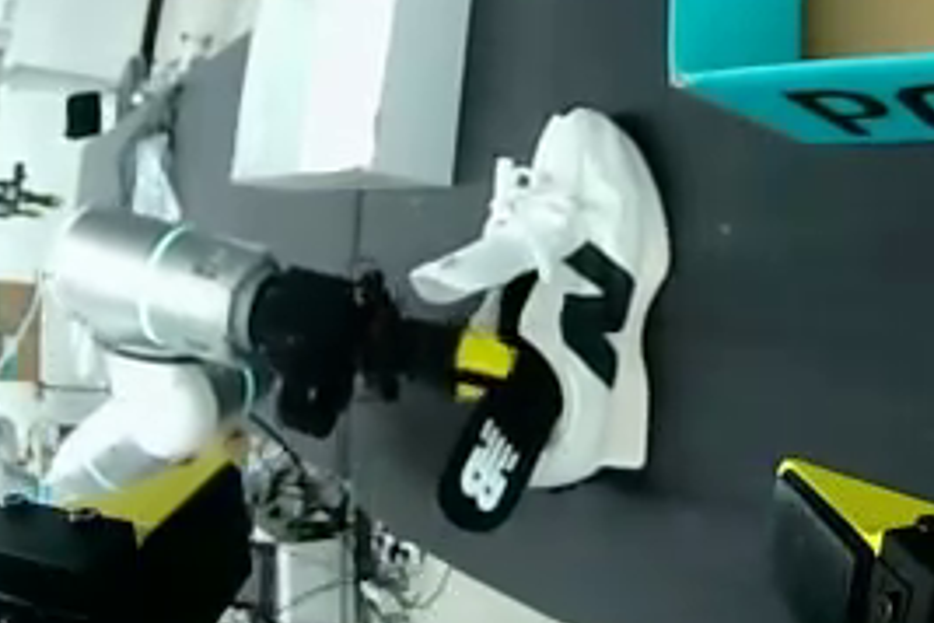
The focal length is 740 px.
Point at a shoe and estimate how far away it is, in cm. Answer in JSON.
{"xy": [571, 246], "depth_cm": 53.6}
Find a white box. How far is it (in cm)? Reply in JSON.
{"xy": [362, 26], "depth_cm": 92.9}
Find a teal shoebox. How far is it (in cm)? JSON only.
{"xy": [767, 8], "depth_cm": 44.2}
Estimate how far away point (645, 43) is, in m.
0.59
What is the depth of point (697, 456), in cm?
51.5
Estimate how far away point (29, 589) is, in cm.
6.2
